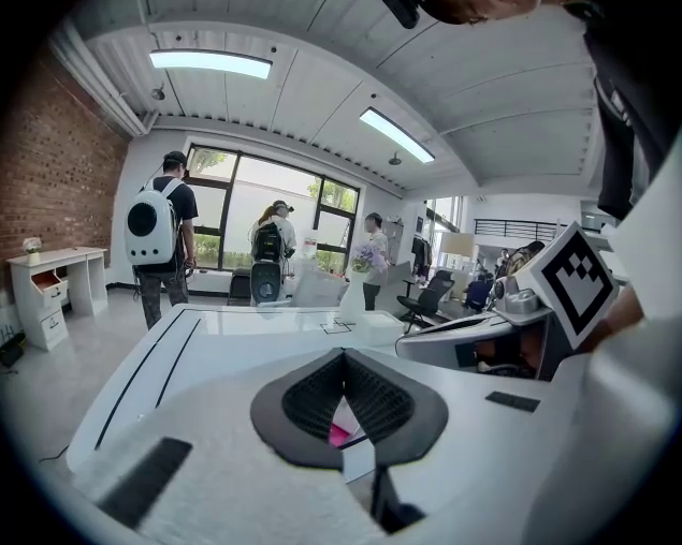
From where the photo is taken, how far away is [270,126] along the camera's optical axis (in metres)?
1.952

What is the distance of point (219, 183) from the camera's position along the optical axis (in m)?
2.229

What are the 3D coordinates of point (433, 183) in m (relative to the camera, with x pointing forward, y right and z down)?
(3.088, 2.071, -1.980)

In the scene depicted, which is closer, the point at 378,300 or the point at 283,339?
the point at 283,339

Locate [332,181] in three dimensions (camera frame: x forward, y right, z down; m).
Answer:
(3.228, -0.186, -1.957)

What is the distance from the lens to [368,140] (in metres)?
2.147

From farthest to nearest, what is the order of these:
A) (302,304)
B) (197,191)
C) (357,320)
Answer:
(197,191) → (302,304) → (357,320)

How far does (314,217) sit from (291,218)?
465mm

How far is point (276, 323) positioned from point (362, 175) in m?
3.477

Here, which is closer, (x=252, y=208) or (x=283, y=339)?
(x=283, y=339)

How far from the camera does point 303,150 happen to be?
2.439 m

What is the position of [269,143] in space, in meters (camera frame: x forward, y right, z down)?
(2.164, -1.211, -2.172)

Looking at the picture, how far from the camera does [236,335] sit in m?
0.400

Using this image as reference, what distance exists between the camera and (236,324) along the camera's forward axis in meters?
0.451

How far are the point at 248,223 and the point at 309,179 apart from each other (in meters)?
1.490

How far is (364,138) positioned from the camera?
2137 millimetres

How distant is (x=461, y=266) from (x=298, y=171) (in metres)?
4.905

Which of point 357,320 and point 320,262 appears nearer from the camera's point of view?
point 357,320

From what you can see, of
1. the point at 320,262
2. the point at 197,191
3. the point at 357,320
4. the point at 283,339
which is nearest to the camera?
the point at 283,339

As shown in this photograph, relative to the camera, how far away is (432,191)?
315.4cm

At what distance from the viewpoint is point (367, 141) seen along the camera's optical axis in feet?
7.166

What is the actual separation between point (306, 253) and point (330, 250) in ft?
3.205

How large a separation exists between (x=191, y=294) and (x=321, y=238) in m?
2.643
